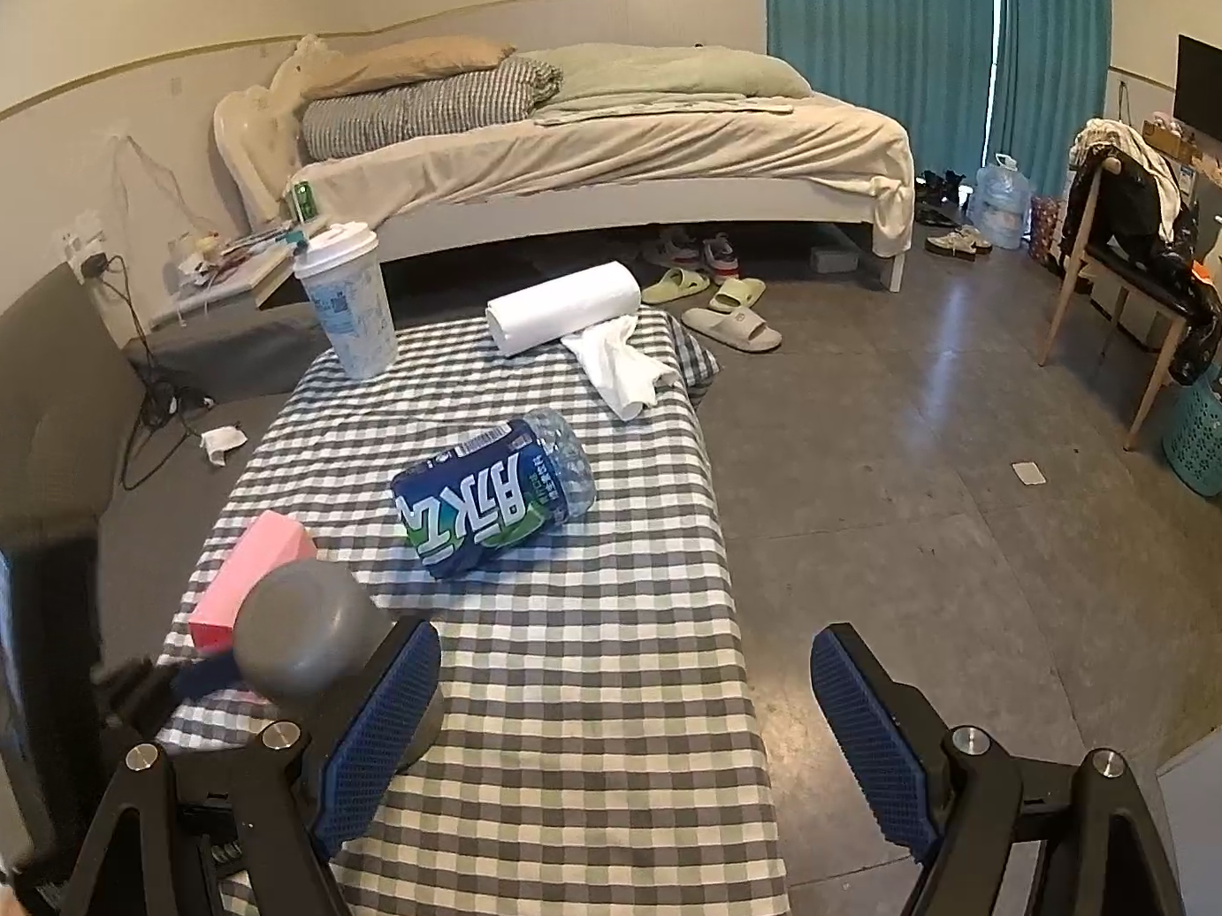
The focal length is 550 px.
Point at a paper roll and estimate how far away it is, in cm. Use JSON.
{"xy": [556, 308], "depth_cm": 48.5}
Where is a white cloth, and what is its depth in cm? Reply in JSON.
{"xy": [620, 371], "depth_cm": 41.8}
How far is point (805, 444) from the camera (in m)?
1.137
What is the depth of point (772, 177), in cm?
139.0
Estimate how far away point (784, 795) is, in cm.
63.4
